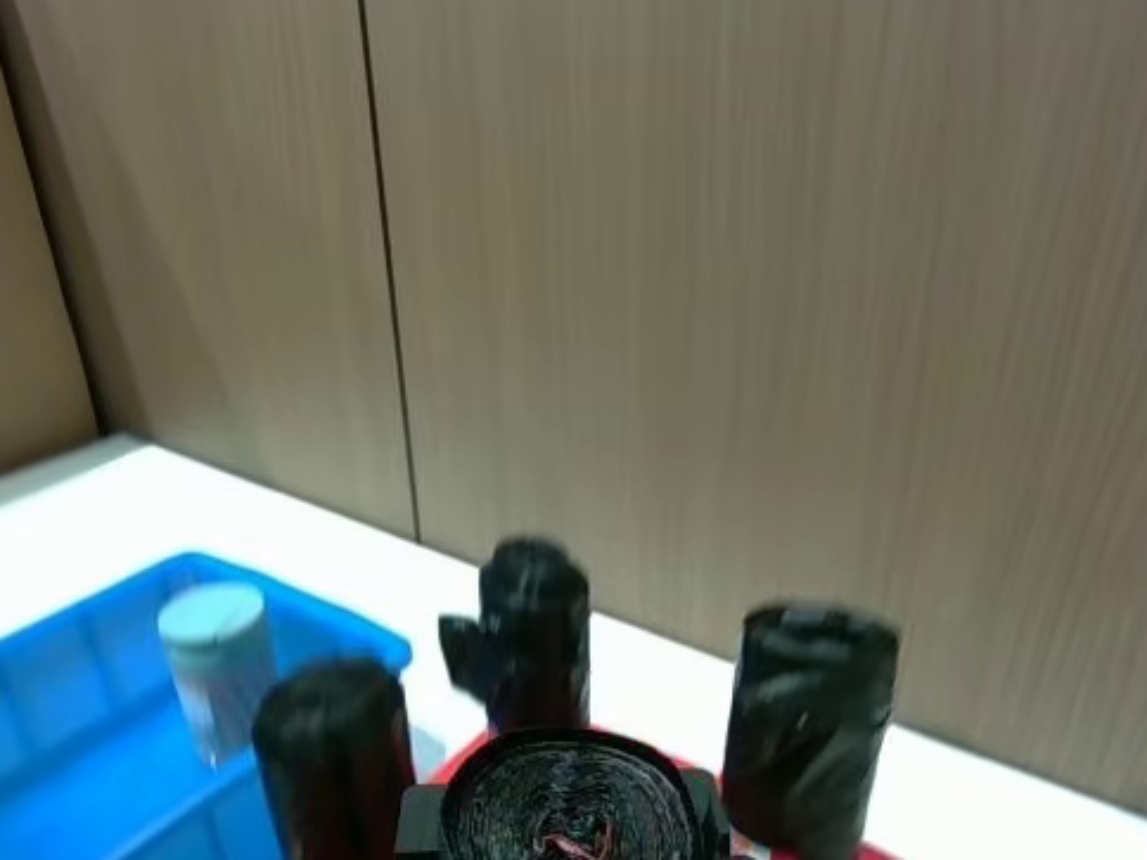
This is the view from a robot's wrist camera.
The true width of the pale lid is 47 mm.
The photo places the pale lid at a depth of 440 mm.
